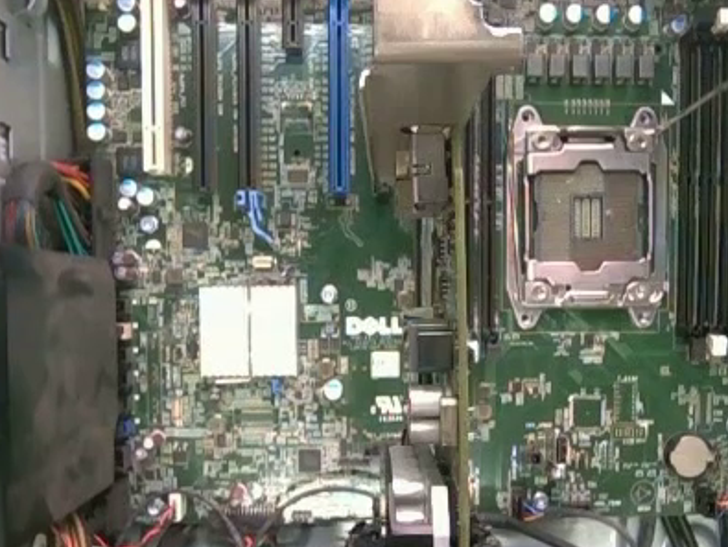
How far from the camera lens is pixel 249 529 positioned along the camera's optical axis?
13.18 inches

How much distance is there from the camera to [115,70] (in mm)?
342

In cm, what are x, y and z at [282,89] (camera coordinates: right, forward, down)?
(-3.7, 34.3, -8.4)

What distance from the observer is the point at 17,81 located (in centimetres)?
29.4

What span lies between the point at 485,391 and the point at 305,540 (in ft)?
0.369

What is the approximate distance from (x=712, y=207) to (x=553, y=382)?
0.366 ft

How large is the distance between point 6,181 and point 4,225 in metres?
0.018

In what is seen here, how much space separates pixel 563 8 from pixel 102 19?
0.211 metres

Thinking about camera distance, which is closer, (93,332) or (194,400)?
(93,332)

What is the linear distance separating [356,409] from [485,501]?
7.6cm

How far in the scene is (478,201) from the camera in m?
0.340

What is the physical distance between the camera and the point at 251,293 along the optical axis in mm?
335

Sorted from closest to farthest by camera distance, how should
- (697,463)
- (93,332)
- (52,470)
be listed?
(52,470) < (93,332) < (697,463)

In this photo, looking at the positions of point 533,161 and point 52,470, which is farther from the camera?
point 533,161

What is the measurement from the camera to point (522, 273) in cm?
33.8

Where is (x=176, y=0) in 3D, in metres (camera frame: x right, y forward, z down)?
(-0.083, 0.333, -0.120)

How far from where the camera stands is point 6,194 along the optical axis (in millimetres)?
274

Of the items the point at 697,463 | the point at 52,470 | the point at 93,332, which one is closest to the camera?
the point at 52,470

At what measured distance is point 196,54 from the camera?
339 millimetres

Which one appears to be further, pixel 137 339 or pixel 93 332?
pixel 137 339

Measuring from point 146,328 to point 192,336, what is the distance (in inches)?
0.85

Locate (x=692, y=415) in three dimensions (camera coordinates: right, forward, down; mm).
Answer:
(158, 339, 68)

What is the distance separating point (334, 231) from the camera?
1.118 feet
